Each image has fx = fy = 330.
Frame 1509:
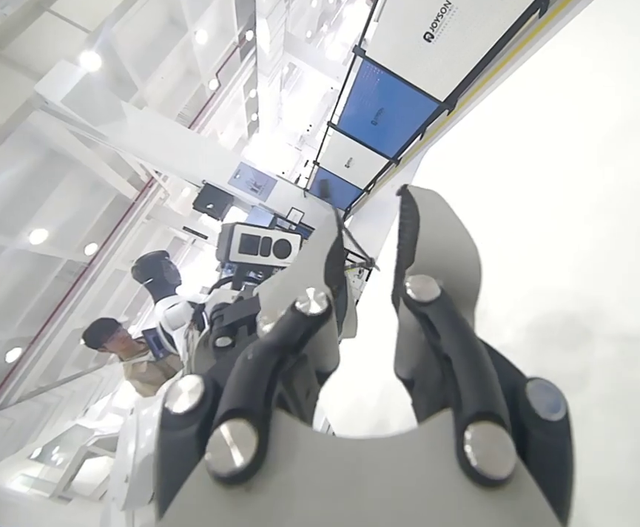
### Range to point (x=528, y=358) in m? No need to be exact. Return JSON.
{"result_m": 0.2}

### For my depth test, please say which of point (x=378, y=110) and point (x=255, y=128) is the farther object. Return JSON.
{"result": "point (x=255, y=128)"}

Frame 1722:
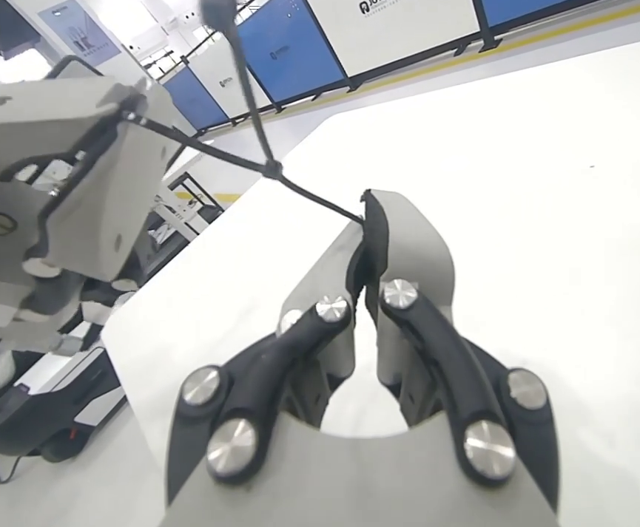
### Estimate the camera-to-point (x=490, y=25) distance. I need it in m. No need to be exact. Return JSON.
{"result_m": 1.6}

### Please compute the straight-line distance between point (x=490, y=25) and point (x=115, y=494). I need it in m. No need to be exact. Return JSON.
{"result_m": 2.7}

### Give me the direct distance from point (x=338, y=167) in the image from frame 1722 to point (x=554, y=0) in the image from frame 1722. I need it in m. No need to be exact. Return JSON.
{"result_m": 1.8}

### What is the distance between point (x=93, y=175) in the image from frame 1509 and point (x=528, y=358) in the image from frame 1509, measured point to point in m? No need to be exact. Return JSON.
{"result_m": 5.0}

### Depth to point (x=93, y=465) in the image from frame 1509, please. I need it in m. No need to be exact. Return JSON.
{"result_m": 4.8}

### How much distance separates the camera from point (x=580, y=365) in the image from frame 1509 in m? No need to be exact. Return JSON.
{"result_m": 0.2}

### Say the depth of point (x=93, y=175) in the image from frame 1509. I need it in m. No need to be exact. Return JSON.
{"result_m": 4.3}

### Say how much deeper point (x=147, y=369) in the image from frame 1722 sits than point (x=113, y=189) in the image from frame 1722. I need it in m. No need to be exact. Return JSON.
{"result_m": 0.3}

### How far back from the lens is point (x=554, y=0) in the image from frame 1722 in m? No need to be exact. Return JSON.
{"result_m": 1.3}

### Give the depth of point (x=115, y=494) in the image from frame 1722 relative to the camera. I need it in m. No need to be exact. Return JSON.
{"result_m": 1.4}

